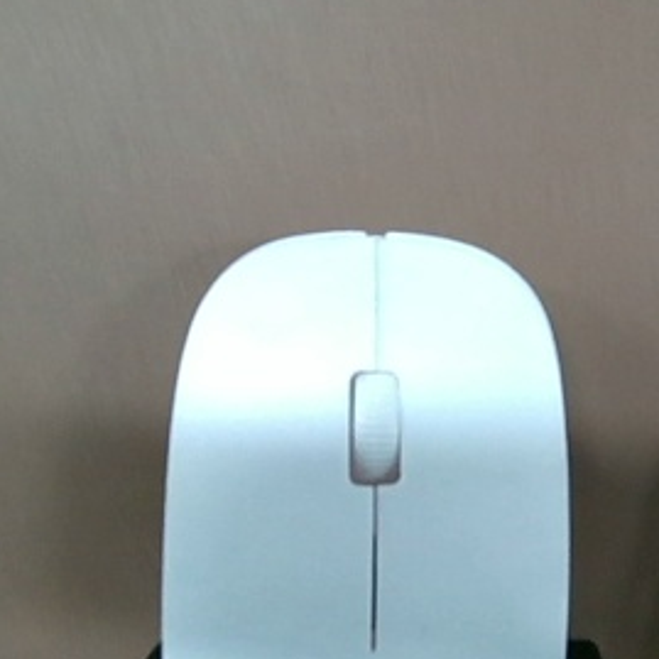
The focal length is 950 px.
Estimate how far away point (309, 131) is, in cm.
15.7
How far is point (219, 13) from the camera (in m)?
0.154
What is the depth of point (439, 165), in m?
0.160
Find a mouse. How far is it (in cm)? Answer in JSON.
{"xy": [366, 498], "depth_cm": 12.7}
